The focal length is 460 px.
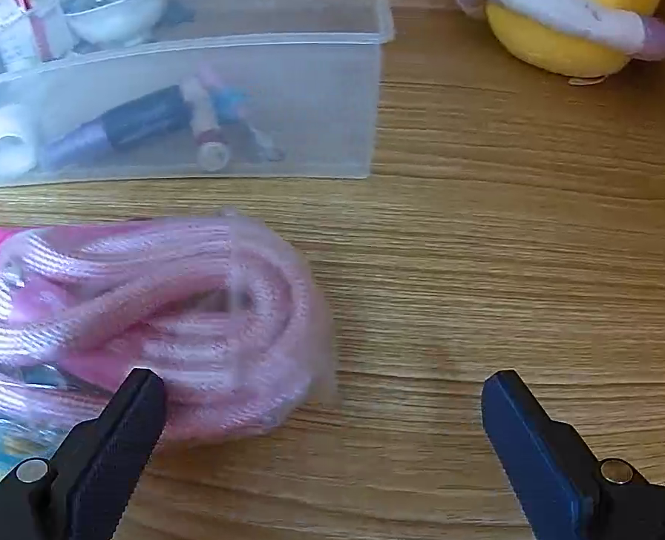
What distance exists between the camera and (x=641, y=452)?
0.399 ft

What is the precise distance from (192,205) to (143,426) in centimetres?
13.5

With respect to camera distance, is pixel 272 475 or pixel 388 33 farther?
pixel 388 33

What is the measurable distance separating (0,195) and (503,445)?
0.292 metres

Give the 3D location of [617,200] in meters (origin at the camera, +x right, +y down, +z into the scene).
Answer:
(0.147, -0.035, 0.201)

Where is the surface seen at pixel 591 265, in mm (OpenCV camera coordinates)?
(112, -1, 175)

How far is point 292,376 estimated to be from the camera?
126 millimetres

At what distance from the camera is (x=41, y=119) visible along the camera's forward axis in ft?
0.618

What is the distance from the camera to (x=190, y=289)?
130 millimetres

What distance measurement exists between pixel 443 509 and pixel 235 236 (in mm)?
108

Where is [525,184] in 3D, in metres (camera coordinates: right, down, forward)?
(0.095, -0.042, 0.210)

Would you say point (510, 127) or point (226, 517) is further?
point (510, 127)

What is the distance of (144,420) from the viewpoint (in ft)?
0.309

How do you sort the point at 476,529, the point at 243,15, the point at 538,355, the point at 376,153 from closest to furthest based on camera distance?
the point at 476,529 < the point at 538,355 < the point at 376,153 < the point at 243,15

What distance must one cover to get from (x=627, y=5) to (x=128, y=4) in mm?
347

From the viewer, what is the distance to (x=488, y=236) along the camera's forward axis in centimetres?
18.8

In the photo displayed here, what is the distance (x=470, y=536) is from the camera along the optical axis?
113 mm

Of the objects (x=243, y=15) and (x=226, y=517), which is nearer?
(x=226, y=517)

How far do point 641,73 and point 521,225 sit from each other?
0.795 feet

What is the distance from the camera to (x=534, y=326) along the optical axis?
15.8cm

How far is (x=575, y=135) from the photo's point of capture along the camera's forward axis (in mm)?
238

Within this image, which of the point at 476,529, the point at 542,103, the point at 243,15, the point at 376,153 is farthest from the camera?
the point at 243,15
